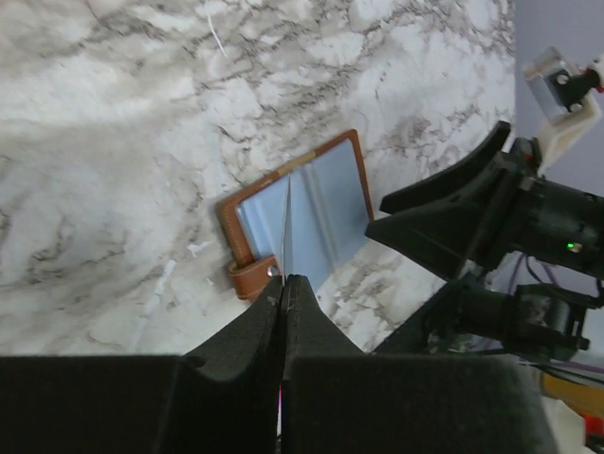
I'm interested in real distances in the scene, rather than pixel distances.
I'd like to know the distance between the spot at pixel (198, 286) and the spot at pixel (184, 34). 15.4cm
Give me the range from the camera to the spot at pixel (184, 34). 24.4cm
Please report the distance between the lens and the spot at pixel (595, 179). 65.5cm
